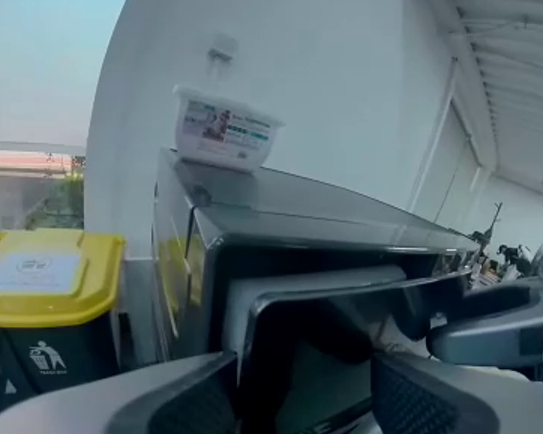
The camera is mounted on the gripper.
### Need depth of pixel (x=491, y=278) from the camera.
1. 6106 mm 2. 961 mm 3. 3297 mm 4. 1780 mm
3

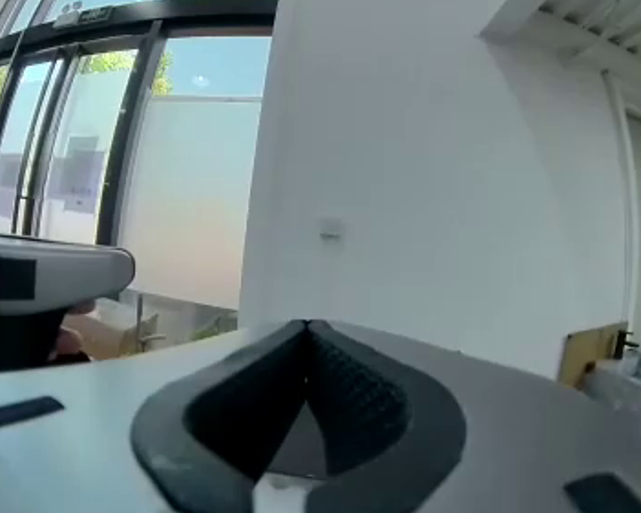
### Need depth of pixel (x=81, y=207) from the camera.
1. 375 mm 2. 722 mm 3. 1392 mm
3

